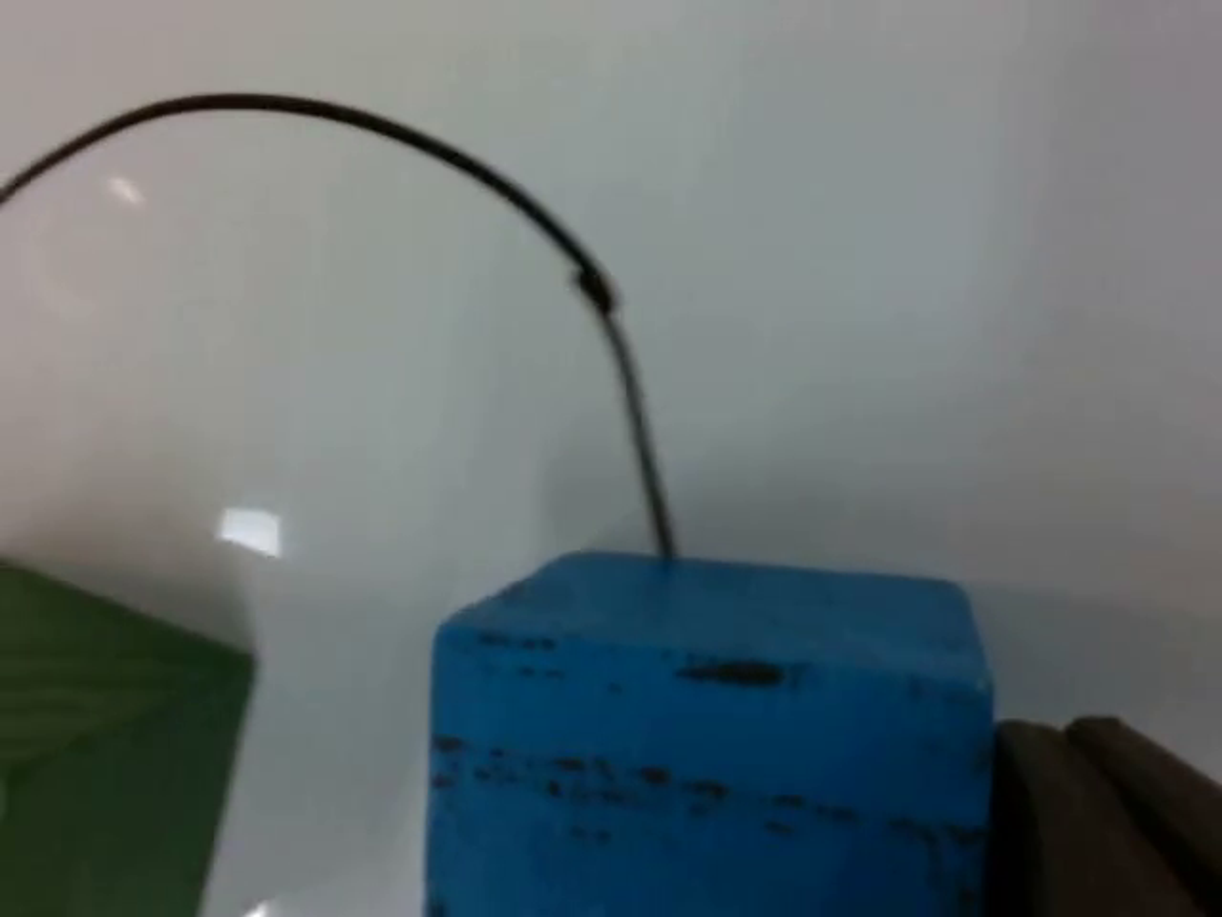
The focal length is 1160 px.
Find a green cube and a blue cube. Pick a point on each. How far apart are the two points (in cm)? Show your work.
Green cube: at (121, 705), depth ≈ 15.2 cm
Blue cube: at (680, 736), depth ≈ 11.2 cm
Difference in the image plane ≈ 7.0 cm
Depth difference = 15.2 - 11.2 = 4.0 cm
Distance = √(difference in the image plane² + depth difference²) = √(7.0² + 4.0²) = 8.1 cm
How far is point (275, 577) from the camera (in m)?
0.180
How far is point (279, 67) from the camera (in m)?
0.175
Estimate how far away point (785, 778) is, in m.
0.109
